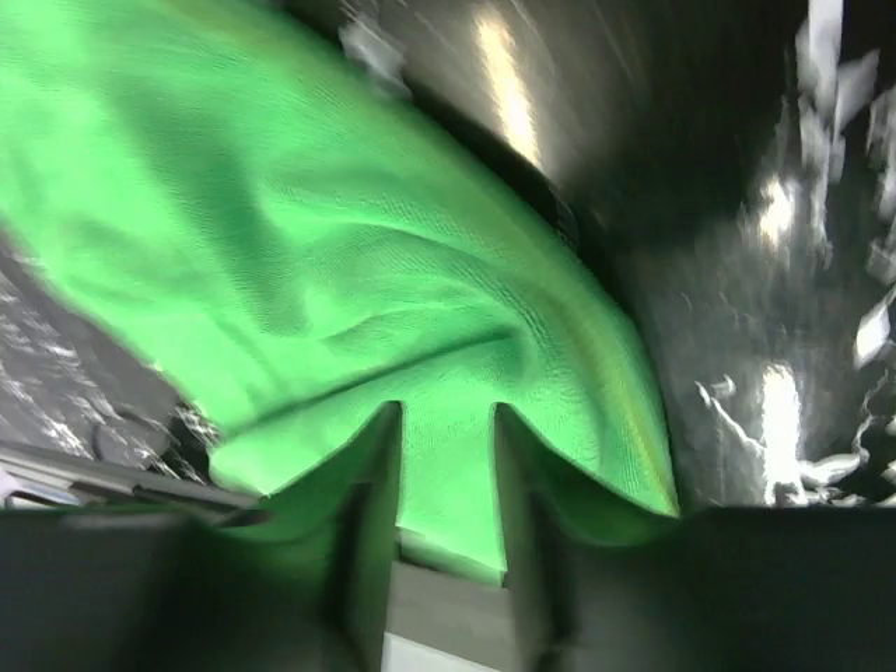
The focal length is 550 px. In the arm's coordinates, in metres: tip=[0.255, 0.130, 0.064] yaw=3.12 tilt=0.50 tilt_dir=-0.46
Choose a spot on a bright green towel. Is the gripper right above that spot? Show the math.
Bright green towel: at (213, 188)
Going straight down, the gripper lands at: (499, 337)
Offset right in the image ≈ -0.108 m
Offset up in the image ≈ 0.033 m
Image right, in the arm's axes = (cos(yaw), sin(yaw)) = (cos(3.12), sin(3.12)) = (-1.000, 0.022)
Image up, in the arm's axes = (-sin(yaw), cos(yaw)) = (-0.022, -1.000)
Move = offset right · image right + offset up · image up = -0.108 · (-1.000, 0.022) + 0.033 · (-0.022, -1.000) = (0.107, -0.035) m
Target = tip + move = (0.255, 0.130) + (0.107, -0.035) = (0.362, 0.095) m
Length of the move = √(0.107² + (-0.035)²) = 0.113 m
Lined up (within 0.02 m)? 0.113 ≥ 0.02, so no
